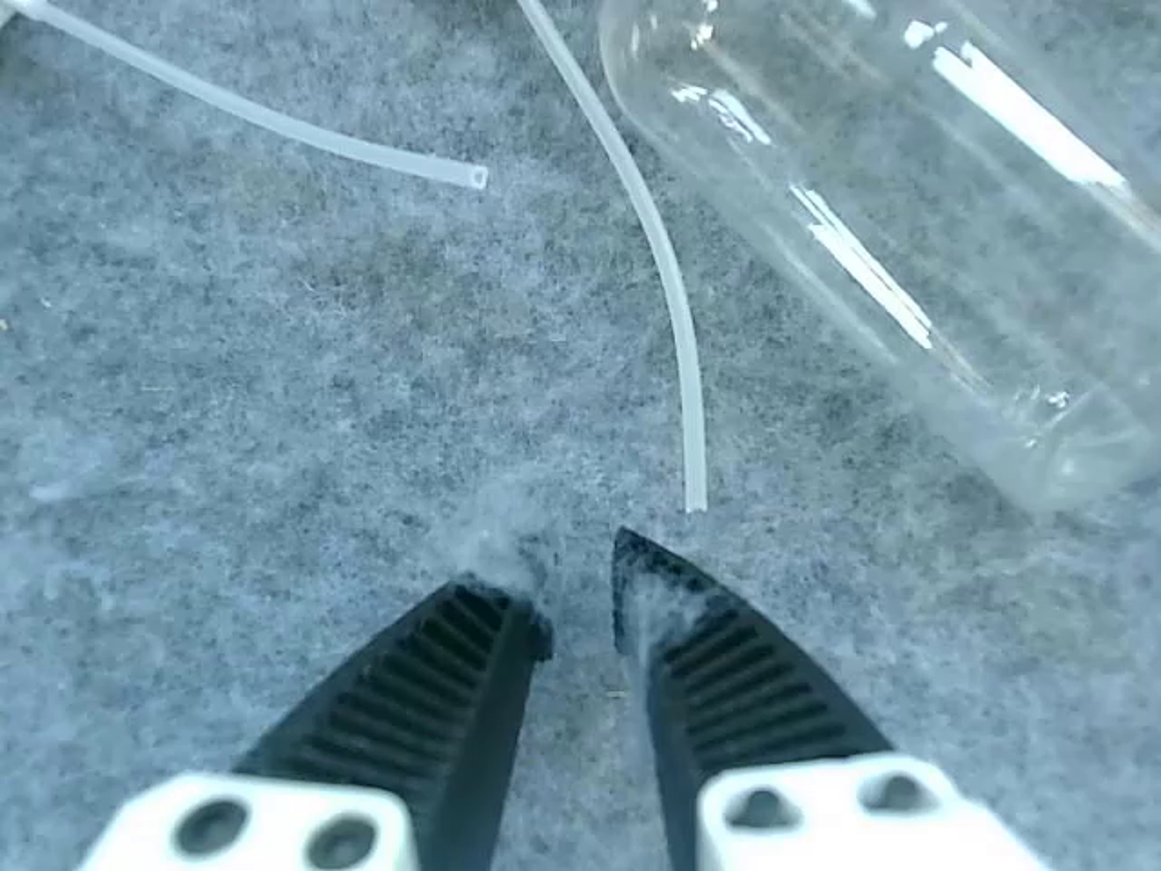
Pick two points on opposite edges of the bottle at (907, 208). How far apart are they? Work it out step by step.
Physical size ≈ 5.2 cm
Edges: (817, 300), (1048, 66)
Size in pixels = √((1048 − 817)² + (300 − 66)²) = 329 px
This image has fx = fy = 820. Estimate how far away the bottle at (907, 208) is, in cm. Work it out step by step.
Distance = focal length × physical size ÷ size in pixels = 820 × 5.2 ÷ 329 = 13.0 cm
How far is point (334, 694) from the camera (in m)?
0.09
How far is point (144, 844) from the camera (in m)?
0.07
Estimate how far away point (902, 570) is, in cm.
12.8
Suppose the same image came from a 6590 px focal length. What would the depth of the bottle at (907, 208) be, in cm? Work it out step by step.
Distance = focal length × physical size ÷ size in pixels = 6590 × 5.2 ÷ 329 = 104.2 cm
